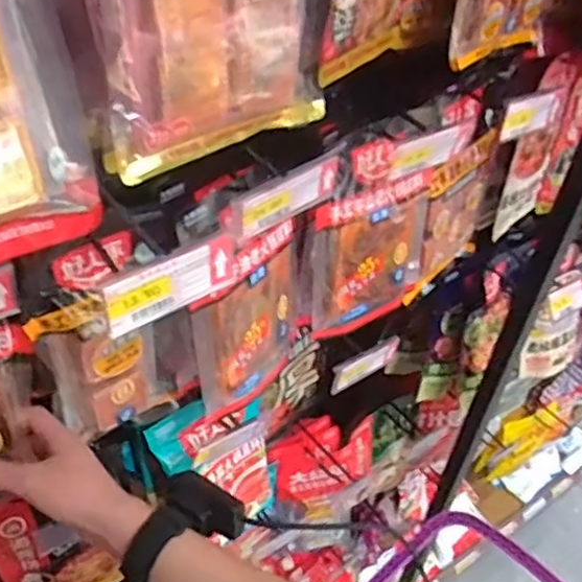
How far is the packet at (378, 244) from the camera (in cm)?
74.3
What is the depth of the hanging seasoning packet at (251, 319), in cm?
67.3
